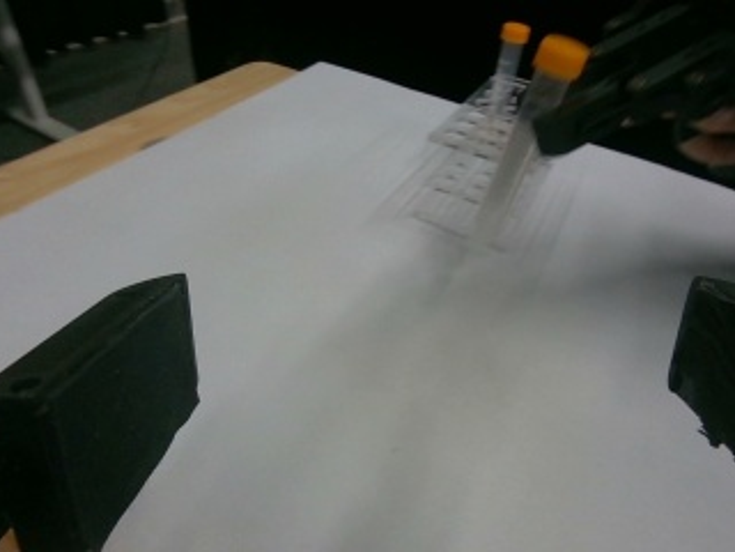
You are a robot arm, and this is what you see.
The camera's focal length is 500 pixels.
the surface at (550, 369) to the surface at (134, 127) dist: 0.452 m
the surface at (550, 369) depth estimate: 0.299 m
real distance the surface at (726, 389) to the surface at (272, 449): 0.211 m
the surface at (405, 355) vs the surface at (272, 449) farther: The surface at (405, 355)
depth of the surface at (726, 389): 0.073 m
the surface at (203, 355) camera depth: 0.284 m
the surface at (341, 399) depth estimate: 0.271 m
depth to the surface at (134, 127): 0.506 m
